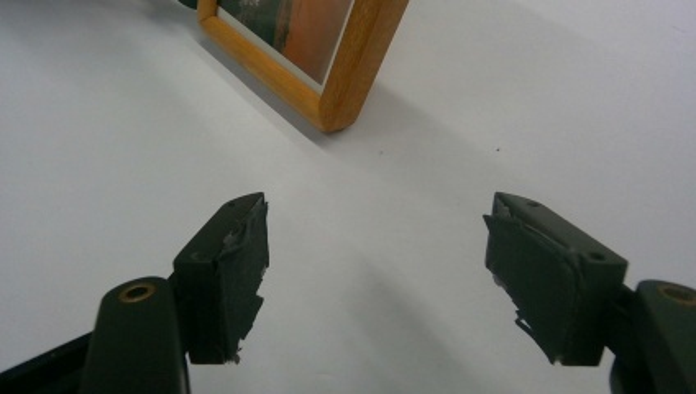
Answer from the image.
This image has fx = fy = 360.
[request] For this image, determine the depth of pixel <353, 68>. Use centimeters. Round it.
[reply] 16 centimeters
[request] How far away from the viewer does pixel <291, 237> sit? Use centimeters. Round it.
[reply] 16 centimeters
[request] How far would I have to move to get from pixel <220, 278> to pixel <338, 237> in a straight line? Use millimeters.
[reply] 95 millimeters
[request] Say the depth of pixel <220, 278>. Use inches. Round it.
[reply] 3 inches
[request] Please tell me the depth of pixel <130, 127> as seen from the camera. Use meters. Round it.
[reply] 0.19 meters
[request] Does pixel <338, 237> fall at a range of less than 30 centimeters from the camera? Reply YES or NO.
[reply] YES
